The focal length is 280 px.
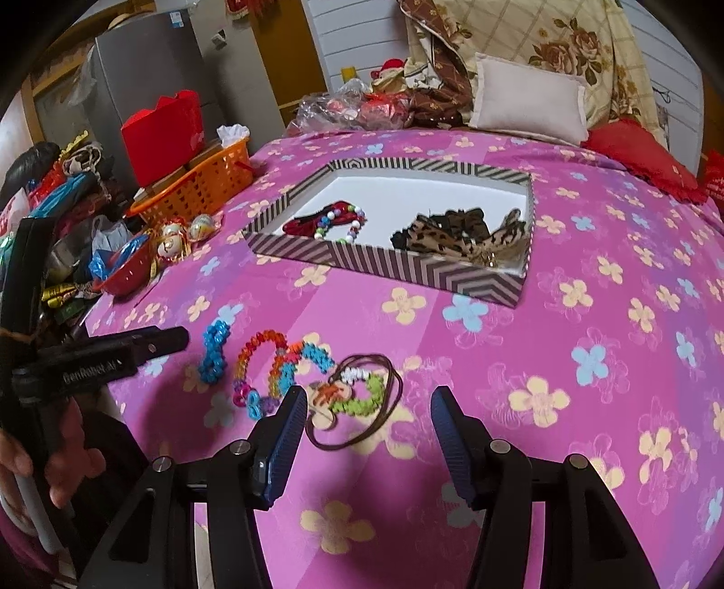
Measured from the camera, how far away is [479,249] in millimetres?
234

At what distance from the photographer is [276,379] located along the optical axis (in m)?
0.214

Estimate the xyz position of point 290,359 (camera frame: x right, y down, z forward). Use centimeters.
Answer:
(-6.1, 3.1, 22.3)

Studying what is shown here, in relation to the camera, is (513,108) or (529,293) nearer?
(529,293)

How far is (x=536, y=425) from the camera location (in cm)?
15.0

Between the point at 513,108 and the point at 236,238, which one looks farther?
the point at 513,108

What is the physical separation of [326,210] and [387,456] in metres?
0.300

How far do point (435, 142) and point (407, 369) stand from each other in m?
0.567

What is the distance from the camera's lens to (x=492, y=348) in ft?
0.639

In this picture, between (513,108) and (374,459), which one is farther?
(513,108)

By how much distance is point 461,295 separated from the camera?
233 mm

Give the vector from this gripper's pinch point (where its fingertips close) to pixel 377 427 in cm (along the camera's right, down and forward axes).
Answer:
(0.7, 3.3, 4.7)

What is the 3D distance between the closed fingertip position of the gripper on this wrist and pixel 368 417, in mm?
60

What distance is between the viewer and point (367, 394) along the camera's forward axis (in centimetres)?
19.3

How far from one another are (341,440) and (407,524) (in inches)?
2.84

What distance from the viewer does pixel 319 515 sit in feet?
0.472

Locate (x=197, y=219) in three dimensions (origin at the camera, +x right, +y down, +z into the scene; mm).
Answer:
(-301, -185, 413)

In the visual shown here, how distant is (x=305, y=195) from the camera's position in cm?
40.3

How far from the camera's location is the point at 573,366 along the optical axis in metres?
0.167

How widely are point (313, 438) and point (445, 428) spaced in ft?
0.379

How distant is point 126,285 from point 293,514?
1.605 ft

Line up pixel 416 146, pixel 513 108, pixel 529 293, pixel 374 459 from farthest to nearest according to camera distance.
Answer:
pixel 513 108 > pixel 416 146 > pixel 529 293 > pixel 374 459

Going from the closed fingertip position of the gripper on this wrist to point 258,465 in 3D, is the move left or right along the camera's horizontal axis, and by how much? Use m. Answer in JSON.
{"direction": "left", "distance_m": 0.032}

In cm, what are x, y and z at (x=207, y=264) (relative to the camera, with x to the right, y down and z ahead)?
(-24.1, -8.8, 37.3)

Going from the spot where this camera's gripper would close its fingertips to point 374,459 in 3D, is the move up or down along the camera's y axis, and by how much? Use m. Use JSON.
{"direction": "down", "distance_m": 0.051}

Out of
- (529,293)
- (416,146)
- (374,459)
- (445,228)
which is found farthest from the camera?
(416,146)

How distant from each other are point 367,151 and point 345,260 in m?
0.425
